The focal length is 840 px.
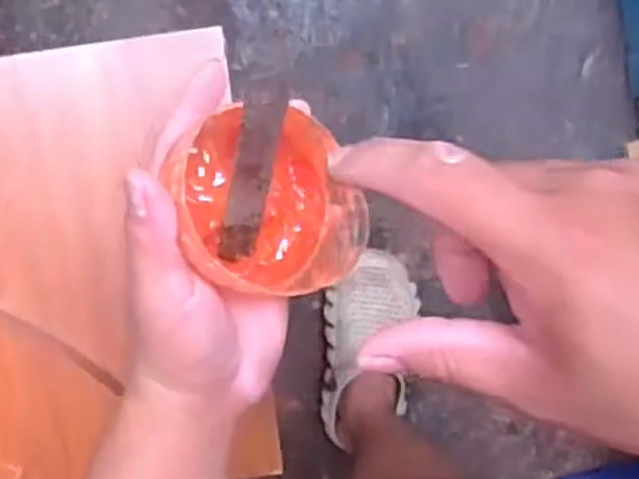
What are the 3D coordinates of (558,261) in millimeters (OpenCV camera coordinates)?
(64, 5, 233)

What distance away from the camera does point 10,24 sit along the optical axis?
3.585ft

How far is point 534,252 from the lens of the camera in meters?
0.235

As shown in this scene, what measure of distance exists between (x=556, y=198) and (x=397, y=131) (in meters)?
0.938

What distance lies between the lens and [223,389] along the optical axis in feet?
1.257

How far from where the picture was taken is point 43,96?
513 millimetres

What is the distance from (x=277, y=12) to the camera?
1.133 m

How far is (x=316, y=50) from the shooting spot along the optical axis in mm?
1139

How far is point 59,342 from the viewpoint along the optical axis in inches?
21.28

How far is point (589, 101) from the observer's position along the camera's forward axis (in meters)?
1.190

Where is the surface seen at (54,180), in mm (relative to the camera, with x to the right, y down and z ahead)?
(-172, -38, 528)

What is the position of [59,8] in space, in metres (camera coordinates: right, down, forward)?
(-0.357, -0.316, 1.098)

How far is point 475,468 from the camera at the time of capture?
1.291 m
